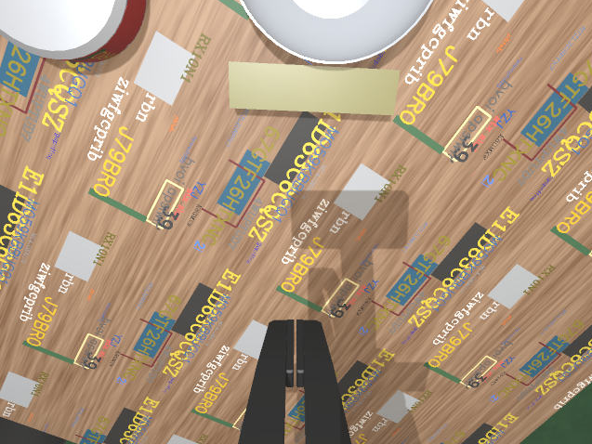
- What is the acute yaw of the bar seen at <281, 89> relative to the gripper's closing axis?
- about 2 degrees
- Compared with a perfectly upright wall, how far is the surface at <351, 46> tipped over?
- about 43 degrees
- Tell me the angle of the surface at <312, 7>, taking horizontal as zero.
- about 0 degrees
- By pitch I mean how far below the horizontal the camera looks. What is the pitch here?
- about 69 degrees
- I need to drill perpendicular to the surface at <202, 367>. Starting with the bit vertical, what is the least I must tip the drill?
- about 0 degrees
